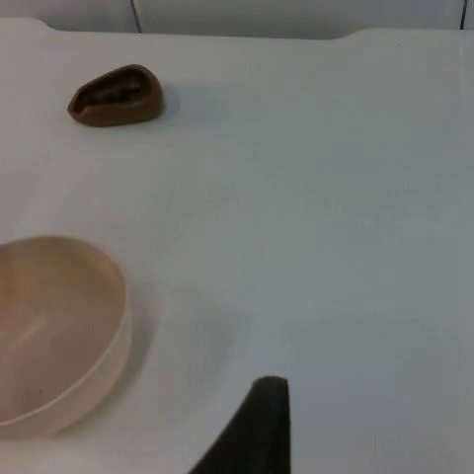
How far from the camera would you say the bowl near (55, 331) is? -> 459 millimeters
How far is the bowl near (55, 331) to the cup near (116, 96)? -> 266 millimeters
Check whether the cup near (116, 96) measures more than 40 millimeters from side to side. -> yes
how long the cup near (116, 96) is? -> 95 millimeters
